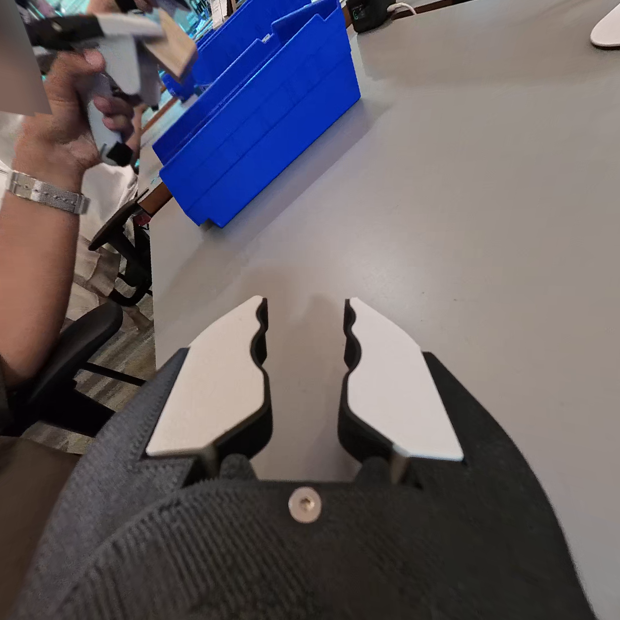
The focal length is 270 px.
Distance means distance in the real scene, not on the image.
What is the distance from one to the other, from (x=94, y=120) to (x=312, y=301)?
0.34m

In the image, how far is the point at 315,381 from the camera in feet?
0.62

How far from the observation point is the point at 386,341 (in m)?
0.10

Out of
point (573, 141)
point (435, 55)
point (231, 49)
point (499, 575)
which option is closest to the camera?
point (499, 575)

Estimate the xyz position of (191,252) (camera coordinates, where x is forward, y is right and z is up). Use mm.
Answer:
(412, -178, 87)

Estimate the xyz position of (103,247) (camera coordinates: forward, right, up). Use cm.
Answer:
(105.9, -80.2, 24.2)

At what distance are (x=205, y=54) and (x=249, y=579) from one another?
81.5 cm

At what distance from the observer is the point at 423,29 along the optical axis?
1.284ft

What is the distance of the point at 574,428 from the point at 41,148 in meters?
0.50

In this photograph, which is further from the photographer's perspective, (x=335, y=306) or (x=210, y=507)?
(x=335, y=306)

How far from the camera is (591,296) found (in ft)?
0.44

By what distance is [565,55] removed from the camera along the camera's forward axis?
0.744ft

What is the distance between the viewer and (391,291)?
196mm

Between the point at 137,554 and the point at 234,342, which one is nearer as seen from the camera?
the point at 137,554

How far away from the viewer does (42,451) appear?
272 millimetres

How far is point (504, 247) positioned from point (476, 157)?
9.7 cm

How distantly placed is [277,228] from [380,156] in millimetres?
133

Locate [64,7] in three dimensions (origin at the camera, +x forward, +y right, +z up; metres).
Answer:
(3.930, -3.486, 4.297)

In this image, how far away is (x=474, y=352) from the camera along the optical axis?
14.9cm

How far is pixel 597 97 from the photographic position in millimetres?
192

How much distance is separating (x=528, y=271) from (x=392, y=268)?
7.9 centimetres

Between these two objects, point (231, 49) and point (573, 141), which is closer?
point (573, 141)

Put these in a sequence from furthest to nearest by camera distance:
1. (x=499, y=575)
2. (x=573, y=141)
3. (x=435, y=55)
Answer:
(x=435, y=55) → (x=573, y=141) → (x=499, y=575)
